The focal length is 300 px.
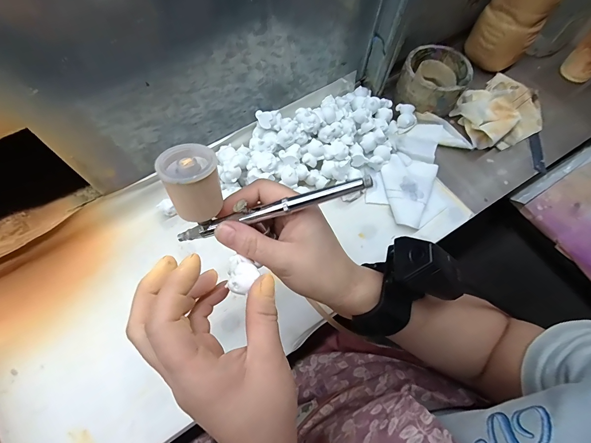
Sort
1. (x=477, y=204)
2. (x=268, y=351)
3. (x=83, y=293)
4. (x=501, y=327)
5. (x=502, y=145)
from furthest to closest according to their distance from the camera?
1. (x=502, y=145)
2. (x=477, y=204)
3. (x=83, y=293)
4. (x=501, y=327)
5. (x=268, y=351)

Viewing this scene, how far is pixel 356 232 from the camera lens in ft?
1.194

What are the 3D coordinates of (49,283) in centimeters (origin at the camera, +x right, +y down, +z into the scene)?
(-27.0, 6.8, 33.1)

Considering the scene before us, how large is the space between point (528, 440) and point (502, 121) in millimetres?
383

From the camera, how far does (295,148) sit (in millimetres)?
360

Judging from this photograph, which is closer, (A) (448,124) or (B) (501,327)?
(B) (501,327)

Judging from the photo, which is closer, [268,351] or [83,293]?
[268,351]

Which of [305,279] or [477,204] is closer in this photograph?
[305,279]

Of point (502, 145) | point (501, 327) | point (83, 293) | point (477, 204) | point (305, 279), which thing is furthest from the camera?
point (502, 145)

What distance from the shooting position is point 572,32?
0.456 m

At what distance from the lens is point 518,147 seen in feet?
1.382

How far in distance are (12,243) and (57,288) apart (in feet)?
0.208

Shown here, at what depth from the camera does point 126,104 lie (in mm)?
257

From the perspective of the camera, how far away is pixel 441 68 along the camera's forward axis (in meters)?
0.422

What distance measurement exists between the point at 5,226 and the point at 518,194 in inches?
25.16

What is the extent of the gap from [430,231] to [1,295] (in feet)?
1.585

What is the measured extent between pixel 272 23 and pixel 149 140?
162 mm

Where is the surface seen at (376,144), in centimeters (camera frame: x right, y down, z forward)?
(10.5, -10.0, 39.3)

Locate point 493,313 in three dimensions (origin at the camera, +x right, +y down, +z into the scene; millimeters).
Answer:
(181, 85, 277)

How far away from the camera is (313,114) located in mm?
355

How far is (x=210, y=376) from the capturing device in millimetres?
150

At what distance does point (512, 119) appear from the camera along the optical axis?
0.402 m

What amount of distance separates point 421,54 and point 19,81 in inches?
17.69
